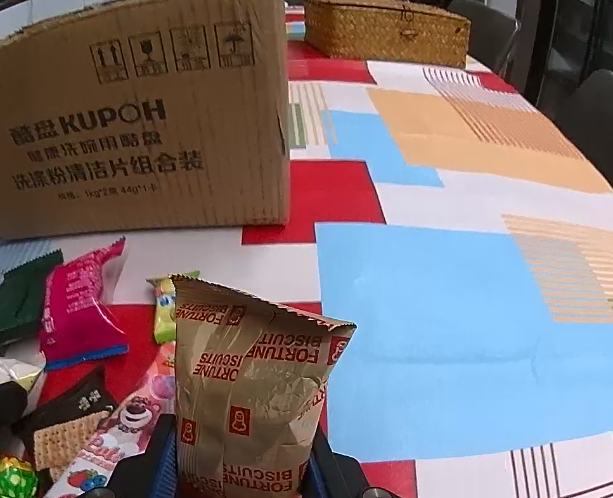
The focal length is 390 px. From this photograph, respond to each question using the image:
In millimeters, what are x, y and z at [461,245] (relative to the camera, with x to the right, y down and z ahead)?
(107, -6, 256)

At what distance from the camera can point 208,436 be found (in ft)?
0.29

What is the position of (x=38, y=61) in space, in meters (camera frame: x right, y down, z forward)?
(-0.135, -0.111, 0.157)

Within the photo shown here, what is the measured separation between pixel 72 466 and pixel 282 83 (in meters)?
0.20

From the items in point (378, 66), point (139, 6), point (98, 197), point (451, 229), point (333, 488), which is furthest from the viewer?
point (378, 66)

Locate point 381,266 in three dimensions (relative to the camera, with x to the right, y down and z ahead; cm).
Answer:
(4.6, 1.0, 23.6)

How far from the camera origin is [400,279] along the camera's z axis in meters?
0.23

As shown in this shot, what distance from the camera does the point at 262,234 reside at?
0.829ft

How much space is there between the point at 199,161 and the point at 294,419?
0.17 m

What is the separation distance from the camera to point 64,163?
8.07 inches

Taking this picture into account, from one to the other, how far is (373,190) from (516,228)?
11.7cm

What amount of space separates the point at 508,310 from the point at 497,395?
60 mm

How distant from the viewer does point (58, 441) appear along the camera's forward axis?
0.13m

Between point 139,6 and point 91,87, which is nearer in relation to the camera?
point 139,6

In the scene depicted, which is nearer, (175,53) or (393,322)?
(175,53)

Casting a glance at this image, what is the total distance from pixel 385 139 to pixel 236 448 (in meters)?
0.33

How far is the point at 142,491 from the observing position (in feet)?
0.21

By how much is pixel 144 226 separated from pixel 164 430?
0.18 m

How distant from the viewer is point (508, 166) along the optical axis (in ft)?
1.13

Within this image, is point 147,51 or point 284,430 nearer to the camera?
point 284,430

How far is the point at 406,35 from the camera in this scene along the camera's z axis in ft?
1.79

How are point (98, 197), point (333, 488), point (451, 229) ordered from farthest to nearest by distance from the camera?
point (451, 229) > point (98, 197) > point (333, 488)

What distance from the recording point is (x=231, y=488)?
8.7cm
